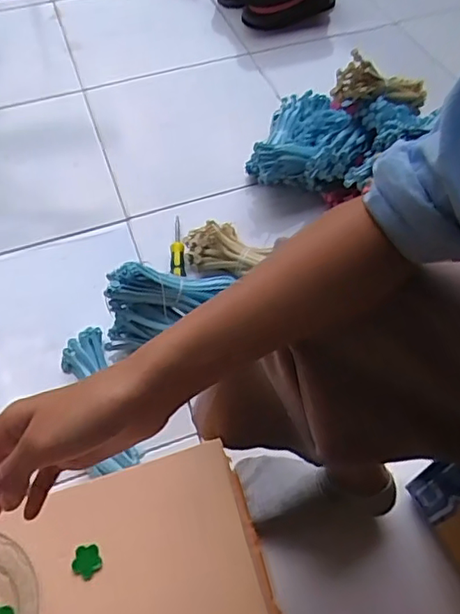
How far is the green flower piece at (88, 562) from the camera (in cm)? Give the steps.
Edge pixels: (86, 544), (86, 581)
Physical span ≈ 3.0 cm
Span in pixels = 581 - 544 = 37 px
Focal length ≈ 550 px
Distance from the camera = focal length × physical span / span in pixels = 550 × 3.0 / 37 = 44.6 cm
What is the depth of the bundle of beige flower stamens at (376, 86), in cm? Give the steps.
Edge pixels: (330, 90), (426, 93)
Physical span ≈ 16.2 cm
Span in pixels = √((426 - 330)² + (93 - 90)²) = 96 px
Distance from the camera = focal length × physical span / span in pixels = 550 × 16.2 / 96 = 92.8 cm
